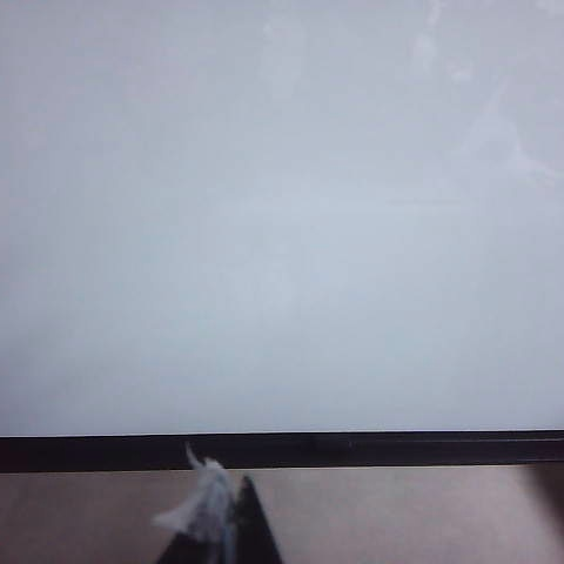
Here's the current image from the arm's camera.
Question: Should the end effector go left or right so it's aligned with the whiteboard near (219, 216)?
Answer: left

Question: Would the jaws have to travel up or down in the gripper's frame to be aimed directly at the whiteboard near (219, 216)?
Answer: down

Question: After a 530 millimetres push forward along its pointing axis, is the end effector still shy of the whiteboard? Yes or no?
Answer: no

